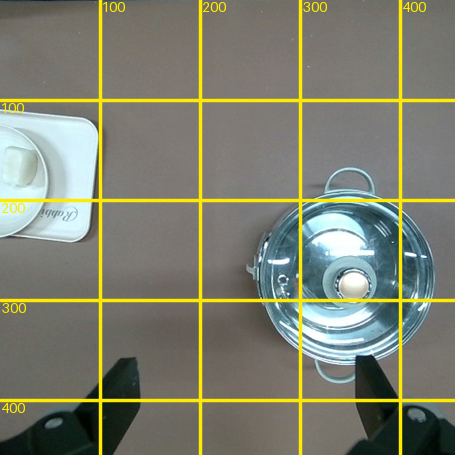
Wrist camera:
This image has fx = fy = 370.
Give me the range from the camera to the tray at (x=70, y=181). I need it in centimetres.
64.4
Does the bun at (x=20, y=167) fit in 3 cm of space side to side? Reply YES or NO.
NO
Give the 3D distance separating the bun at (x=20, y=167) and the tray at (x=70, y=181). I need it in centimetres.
9.1
